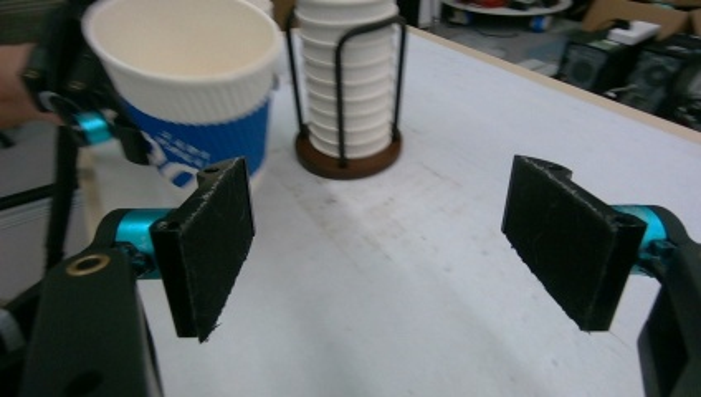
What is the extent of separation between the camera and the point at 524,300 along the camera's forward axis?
228 millimetres

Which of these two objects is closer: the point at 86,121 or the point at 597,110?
the point at 86,121

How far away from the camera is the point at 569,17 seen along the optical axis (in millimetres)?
2885

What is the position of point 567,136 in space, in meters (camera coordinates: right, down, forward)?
(0.224, -0.063, 0.368)

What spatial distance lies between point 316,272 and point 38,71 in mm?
185

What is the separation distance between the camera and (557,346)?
8.05 inches

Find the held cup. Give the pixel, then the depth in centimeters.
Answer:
[185, 91], 13.5 centimeters

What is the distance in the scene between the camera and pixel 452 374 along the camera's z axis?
7.66 inches

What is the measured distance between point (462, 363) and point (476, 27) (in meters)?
3.12

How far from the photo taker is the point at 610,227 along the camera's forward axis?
0.232 feet

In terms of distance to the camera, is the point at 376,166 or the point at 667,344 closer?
the point at 667,344

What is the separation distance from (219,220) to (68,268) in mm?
30

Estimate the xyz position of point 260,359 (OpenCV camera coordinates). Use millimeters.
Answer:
(-51, 92, 204)

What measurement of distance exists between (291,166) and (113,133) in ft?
0.59

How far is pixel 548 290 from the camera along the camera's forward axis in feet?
0.30

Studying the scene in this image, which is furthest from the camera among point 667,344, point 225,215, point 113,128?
point 113,128

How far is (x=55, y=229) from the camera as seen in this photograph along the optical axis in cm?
35.8

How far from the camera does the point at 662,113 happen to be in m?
1.48
